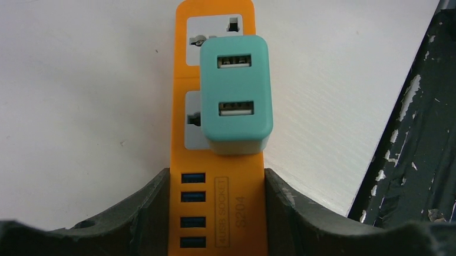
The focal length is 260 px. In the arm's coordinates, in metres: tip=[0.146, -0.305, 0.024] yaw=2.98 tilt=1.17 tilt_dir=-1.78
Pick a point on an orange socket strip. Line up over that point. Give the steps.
Orange socket strip: at (231, 255)
Where the gripper would land: (219, 173)
Error right in the picture ~ 0.004 m
Error up in the picture ~ -0.042 m
Picture right, in the arm's axes = (cos(yaw), sin(yaw)) = (cos(2.98), sin(2.98)) = (-0.987, 0.161)
Picture up, in the arm's axes = (-sin(yaw), cos(yaw)) = (-0.161, -0.987)
Move = error right * picture right + error up * picture up = 0.004 * (-0.987, 0.161) + (-0.042) * (-0.161, -0.987) = (0.003, 0.042) m
Target = tip + move = (0.146, -0.305) + (0.003, 0.042) = (0.149, -0.263) m
Length of the move = sqrt(0.003**2 + 0.042**2) = 0.042 m
Lined up before moving (within 0.02 m)? 0.042 >= 0.02, so no
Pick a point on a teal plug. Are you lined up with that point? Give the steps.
Teal plug: at (236, 101)
Where the gripper would land: (219, 173)
Error right in the picture ~ -0.001 m
Error up in the picture ~ 0.014 m
Picture right, in the arm's axes = (cos(yaw), sin(yaw)) = (cos(2.98), sin(2.98)) = (-0.987, 0.161)
Picture up, in the arm's axes = (-sin(yaw), cos(yaw)) = (-0.161, -0.987)
Move = error right * picture right + error up * picture up = -0.001 * (-0.987, 0.161) + 0.014 * (-0.161, -0.987) = (-0.001, -0.014) m
Target = tip + move = (0.146, -0.305) + (-0.001, -0.014) = (0.145, -0.319) m
Length of the move = sqrt((-0.001)**2 + (-0.014)**2) = 0.014 m
Lined up (within 0.02 m)? 0.014 < 0.02, so yes
